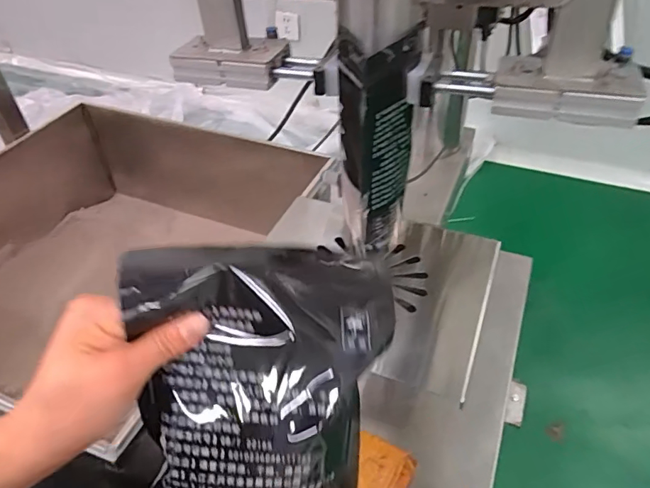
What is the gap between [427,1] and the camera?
40.6 cm

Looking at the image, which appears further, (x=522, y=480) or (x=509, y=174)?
(x=509, y=174)

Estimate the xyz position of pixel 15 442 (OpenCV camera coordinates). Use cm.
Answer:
(-16.0, 10.2, 25.4)

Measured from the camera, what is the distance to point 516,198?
1.490 m

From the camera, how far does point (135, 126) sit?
131.9cm

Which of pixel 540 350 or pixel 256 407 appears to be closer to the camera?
pixel 256 407

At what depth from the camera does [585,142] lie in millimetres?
1690

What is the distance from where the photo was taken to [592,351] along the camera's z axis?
1206 millimetres

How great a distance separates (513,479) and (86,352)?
834mm

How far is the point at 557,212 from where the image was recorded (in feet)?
4.892

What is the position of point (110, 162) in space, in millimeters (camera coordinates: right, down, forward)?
(-623, -236, 1427)

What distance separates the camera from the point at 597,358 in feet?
3.927

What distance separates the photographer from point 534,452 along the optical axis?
2.958ft

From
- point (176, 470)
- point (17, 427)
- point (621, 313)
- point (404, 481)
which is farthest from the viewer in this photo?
point (621, 313)

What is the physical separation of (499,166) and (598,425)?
96.0cm

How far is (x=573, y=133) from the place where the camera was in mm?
1676

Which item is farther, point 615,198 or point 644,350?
point 615,198

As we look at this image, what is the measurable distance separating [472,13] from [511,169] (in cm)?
127.1

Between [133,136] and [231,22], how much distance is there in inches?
36.63

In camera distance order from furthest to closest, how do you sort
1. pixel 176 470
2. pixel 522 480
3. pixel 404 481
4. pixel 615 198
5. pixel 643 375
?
pixel 615 198 > pixel 643 375 > pixel 522 480 > pixel 404 481 > pixel 176 470

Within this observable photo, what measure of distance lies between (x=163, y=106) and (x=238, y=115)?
0.316 meters

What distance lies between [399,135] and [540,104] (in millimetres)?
124

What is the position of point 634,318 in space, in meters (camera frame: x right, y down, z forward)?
(0.807, 0.194, 1.283)
